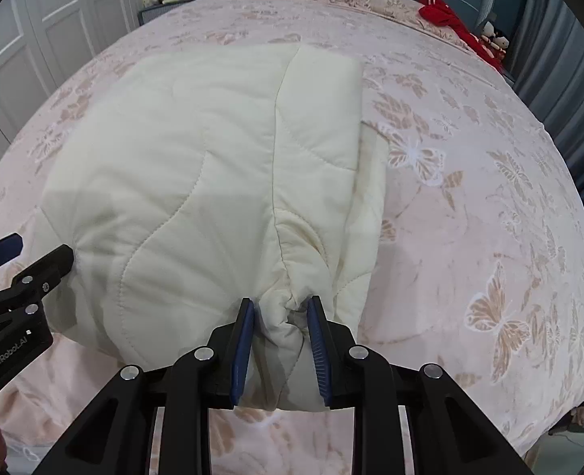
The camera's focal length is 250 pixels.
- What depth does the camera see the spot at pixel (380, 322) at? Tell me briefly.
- That's 0.19 meters.
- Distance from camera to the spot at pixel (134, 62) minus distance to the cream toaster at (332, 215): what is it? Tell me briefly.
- I can't answer that: there isn't a cream toaster in the photo.
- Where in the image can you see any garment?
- (184, 167)
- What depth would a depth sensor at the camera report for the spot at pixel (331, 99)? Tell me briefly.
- The camera is 0.13 meters from the spot at pixel (331, 99).
